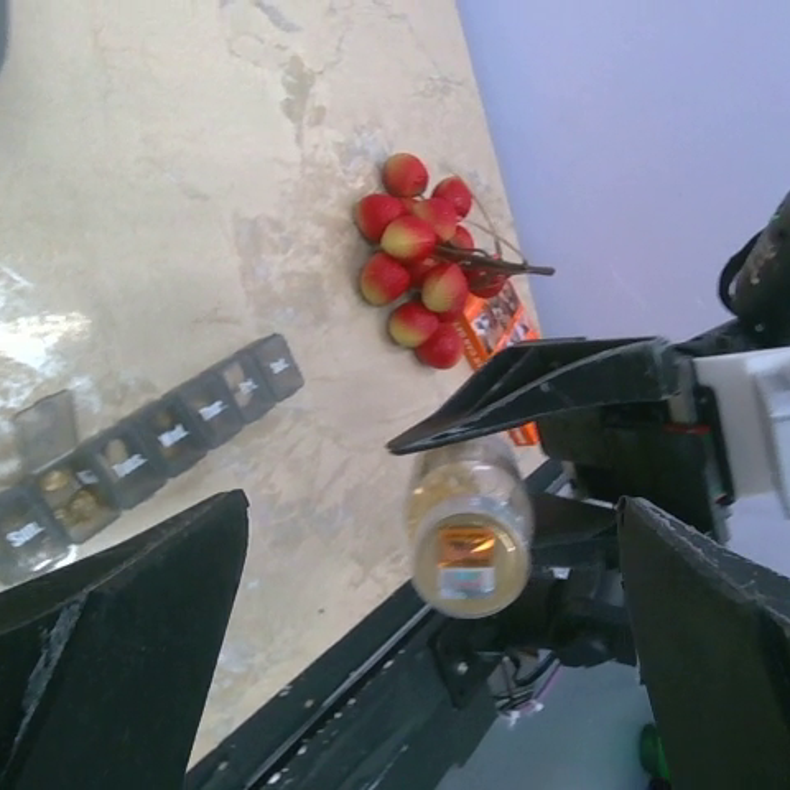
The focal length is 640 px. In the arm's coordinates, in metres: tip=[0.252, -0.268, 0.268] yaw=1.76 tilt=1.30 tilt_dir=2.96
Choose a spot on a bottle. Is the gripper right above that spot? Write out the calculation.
Bottle: pixel (471, 522)
Where the gripper would land: (26, 541)
Offset right in the picture ~ 0.057 m
Offset up in the picture ~ 0.002 m
Picture right, in the arm's axes = (cos(yaw), sin(yaw)) = (cos(1.76), sin(1.76)) = (-0.188, 0.982)
Picture up, in the arm's axes = (-sin(yaw), cos(yaw)) = (-0.982, -0.188)
Move = offset right * picture right + offset up * picture up = 0.057 * (-0.188, 0.982) + 0.002 * (-0.982, -0.188) = (-0.013, 0.056) m
Target = tip + move = (0.252, -0.268) + (-0.013, 0.056) = (0.239, -0.212) m
Length of the move = sqrt((-0.013)**2 + 0.056**2) = 0.057 m
Lined up (within 0.02 m)? 0.057 >= 0.02, so no
